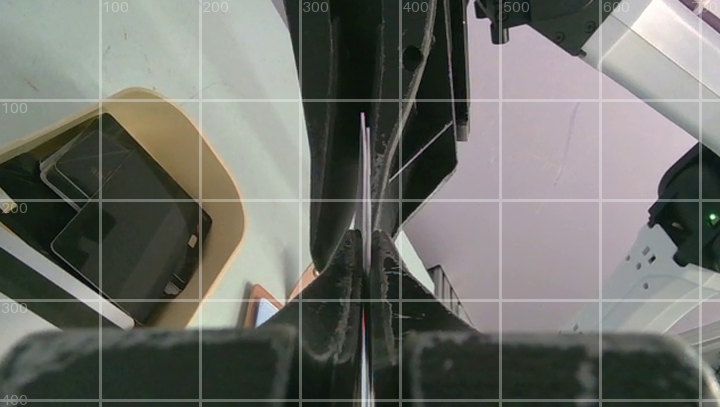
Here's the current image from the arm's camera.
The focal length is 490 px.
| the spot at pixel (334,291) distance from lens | 10 cm |
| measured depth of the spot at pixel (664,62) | 28 cm |
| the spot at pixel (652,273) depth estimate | 40 cm |
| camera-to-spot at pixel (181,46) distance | 39 cm |
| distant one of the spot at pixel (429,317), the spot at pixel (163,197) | The spot at pixel (163,197) |
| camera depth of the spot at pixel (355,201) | 19 cm |
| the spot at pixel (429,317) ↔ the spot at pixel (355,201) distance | 11 cm |
